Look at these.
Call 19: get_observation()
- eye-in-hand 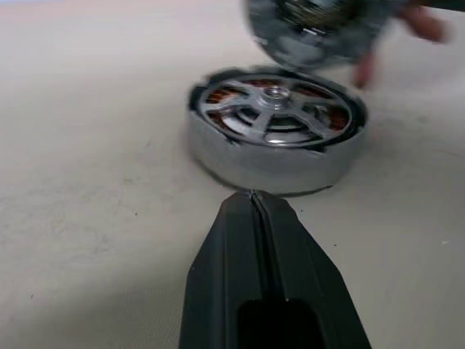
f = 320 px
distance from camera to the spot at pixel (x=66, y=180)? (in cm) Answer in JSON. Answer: {"answer_cm": 16.3}
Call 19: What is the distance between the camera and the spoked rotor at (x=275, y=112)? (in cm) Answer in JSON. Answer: {"answer_cm": 16.1}
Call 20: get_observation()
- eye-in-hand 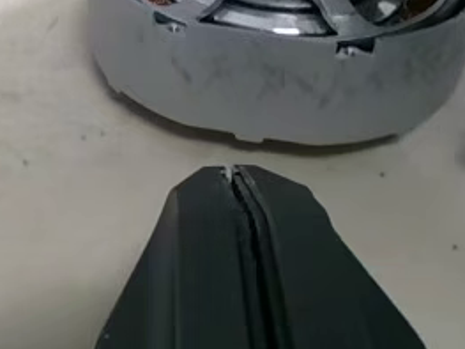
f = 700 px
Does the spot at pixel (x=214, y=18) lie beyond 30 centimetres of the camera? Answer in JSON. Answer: {"answer": false}
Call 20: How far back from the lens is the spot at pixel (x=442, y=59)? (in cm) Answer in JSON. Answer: {"answer_cm": 15.3}
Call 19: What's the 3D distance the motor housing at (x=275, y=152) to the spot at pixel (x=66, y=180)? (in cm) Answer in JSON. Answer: {"answer_cm": 10.8}
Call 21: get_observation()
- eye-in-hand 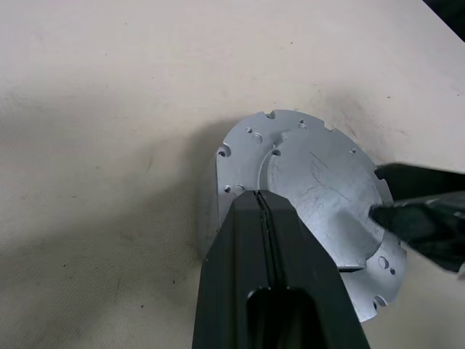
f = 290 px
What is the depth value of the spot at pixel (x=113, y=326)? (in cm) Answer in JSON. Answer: {"answer_cm": 10.3}
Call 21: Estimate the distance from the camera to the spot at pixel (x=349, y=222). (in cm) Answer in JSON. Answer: {"answer_cm": 11.8}
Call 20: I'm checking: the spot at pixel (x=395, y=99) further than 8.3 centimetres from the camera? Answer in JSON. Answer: {"answer": true}
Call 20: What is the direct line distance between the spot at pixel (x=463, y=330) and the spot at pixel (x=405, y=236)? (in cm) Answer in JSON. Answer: {"answer_cm": 2.2}
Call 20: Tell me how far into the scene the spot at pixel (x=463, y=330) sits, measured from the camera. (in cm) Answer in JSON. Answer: {"answer_cm": 12.1}
